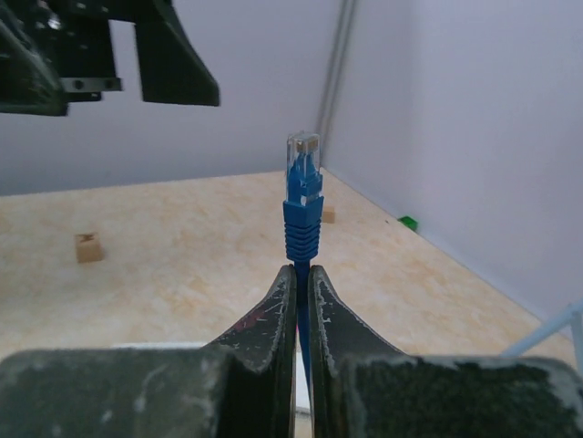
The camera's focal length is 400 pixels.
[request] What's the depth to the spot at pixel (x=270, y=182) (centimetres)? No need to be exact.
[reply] about 89 cm
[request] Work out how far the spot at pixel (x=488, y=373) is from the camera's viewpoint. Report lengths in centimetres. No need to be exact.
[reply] about 3 cm
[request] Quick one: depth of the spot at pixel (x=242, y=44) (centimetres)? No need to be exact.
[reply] about 81 cm
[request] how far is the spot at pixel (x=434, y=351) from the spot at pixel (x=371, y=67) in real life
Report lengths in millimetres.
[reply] about 633 mm
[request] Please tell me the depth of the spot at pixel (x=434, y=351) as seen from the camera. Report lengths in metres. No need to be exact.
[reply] about 0.51 m
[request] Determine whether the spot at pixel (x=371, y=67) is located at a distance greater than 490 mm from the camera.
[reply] yes
